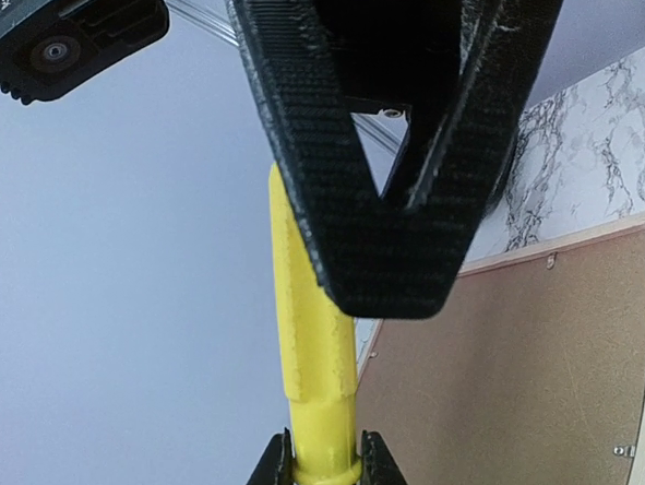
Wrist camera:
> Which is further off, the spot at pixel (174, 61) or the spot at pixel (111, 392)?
The spot at pixel (174, 61)
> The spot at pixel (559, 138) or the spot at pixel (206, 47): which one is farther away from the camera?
The spot at pixel (206, 47)
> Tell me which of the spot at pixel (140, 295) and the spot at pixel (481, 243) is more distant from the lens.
The spot at pixel (140, 295)
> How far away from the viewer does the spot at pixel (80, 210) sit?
Approximately 22.0 inches
